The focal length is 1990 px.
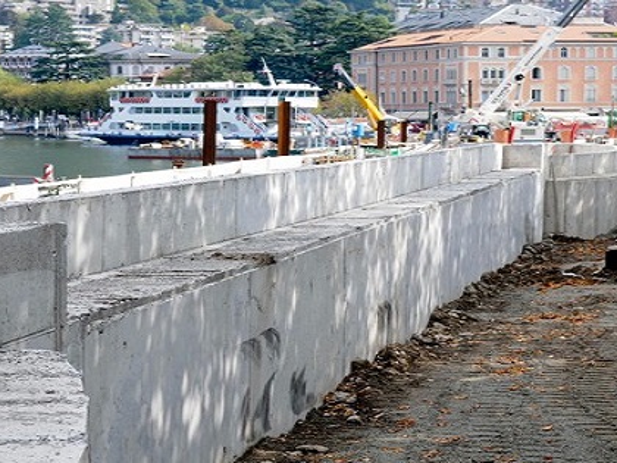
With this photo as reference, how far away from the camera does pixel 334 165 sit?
2207 centimetres

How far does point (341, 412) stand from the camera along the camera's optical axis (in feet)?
50.8

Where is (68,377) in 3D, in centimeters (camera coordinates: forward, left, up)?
(741, 90, -54)

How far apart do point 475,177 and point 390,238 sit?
1381cm

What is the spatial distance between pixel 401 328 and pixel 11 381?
12.8 m

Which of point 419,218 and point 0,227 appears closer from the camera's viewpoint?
point 0,227

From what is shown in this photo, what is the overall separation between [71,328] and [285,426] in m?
5.13

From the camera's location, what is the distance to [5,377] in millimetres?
7420

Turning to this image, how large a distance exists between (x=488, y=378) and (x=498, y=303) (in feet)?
24.2

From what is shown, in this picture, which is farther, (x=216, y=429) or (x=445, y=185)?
(x=445, y=185)

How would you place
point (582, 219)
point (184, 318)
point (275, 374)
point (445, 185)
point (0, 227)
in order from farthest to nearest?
point (582, 219) > point (445, 185) > point (275, 374) > point (184, 318) > point (0, 227)

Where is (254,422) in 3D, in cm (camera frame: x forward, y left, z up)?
(1352, 36, -130)

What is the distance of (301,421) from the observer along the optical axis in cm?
1482

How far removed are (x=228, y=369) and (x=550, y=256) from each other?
70.1 feet

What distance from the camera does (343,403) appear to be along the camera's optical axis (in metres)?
15.8

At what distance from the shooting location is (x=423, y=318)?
70.8 feet

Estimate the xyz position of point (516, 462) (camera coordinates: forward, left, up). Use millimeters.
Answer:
(13796, -1435, -1593)

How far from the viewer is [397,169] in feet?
84.3

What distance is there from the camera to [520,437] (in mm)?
14848

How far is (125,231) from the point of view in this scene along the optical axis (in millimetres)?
13615

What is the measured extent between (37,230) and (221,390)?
4046 millimetres

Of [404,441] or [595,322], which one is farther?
[595,322]

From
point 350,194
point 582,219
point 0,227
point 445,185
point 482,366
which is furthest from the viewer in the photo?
point 582,219
